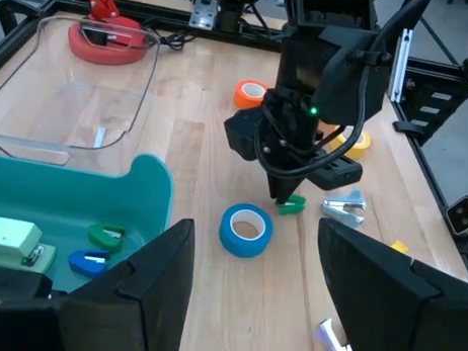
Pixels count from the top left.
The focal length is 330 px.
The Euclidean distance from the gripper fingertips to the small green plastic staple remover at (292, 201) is 33.3 cm.
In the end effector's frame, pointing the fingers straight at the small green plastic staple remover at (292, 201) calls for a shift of 7.8 cm right and 12.9 cm down.
